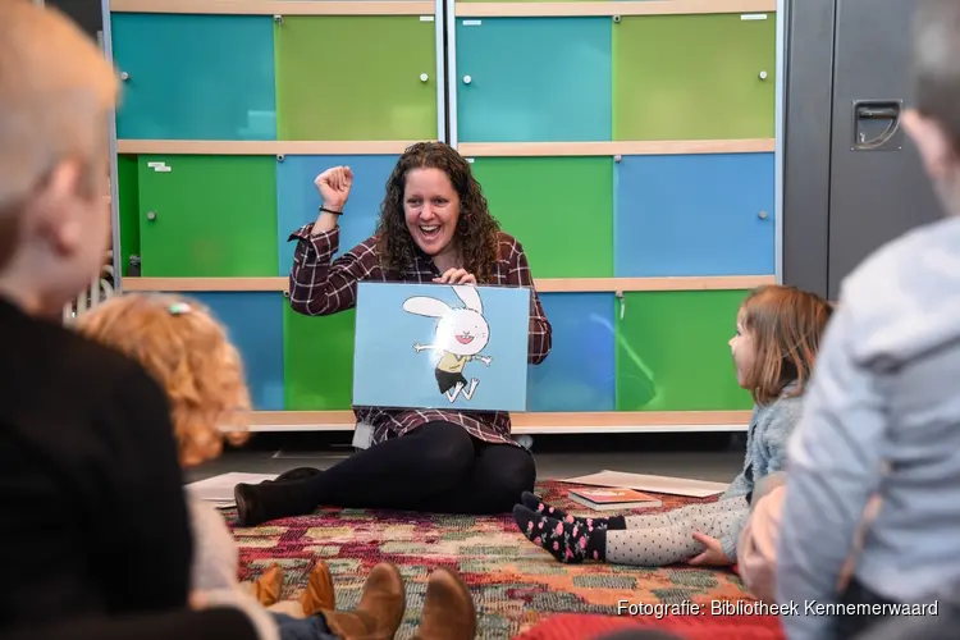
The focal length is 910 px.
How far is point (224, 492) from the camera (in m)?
2.342
